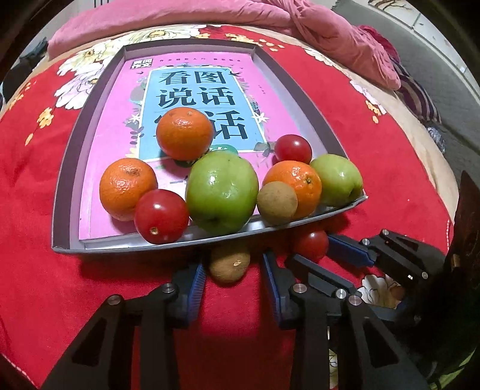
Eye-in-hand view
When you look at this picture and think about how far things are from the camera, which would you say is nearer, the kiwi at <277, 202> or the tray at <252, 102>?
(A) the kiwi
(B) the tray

(A) the kiwi

